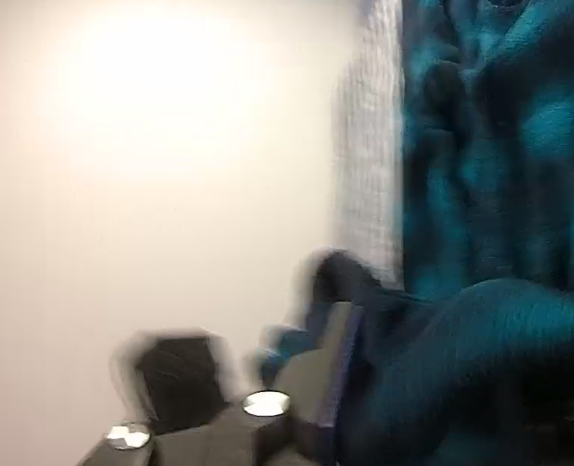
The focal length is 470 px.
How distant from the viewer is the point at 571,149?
0.517ft

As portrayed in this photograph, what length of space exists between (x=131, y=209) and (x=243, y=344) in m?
0.268

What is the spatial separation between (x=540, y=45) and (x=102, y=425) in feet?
2.419

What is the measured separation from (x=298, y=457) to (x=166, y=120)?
0.737 m

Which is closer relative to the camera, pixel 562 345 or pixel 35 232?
pixel 562 345

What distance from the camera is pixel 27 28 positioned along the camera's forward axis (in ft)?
2.412

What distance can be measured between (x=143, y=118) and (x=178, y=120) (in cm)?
6.1

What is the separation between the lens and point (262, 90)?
30.89 inches

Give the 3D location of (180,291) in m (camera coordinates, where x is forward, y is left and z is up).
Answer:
(0.709, 0.166, -0.090)

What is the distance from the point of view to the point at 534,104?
179mm

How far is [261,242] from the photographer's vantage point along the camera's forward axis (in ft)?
2.427

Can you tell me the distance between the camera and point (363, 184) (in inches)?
22.93

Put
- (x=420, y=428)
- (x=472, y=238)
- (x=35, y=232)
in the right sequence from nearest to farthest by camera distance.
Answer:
(x=420, y=428) → (x=472, y=238) → (x=35, y=232)

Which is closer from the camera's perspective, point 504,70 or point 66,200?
point 504,70

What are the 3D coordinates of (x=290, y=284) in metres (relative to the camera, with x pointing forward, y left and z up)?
(0.737, -0.004, -0.079)

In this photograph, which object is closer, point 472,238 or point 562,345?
point 562,345

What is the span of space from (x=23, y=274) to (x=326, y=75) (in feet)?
2.041

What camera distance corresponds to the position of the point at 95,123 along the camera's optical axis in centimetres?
73.0

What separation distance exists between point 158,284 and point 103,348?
137 mm

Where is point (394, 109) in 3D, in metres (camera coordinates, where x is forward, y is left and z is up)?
(0.497, -0.116, 0.136)

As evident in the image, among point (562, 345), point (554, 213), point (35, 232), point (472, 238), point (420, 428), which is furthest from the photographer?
point (35, 232)

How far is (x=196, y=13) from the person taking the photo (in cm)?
79.1

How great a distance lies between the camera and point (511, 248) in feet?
0.681
